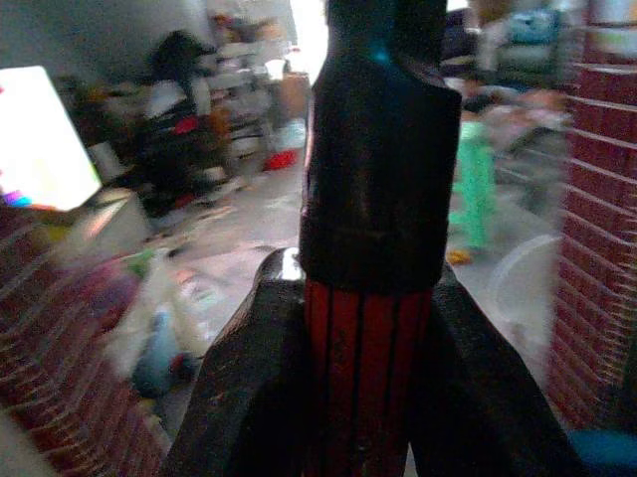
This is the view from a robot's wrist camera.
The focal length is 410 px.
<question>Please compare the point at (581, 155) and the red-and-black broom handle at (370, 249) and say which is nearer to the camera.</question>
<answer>the red-and-black broom handle at (370, 249)</answer>
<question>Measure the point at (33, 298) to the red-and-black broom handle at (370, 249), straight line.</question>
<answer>0.711 m</answer>
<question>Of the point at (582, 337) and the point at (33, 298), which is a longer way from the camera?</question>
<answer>the point at (582, 337)</answer>
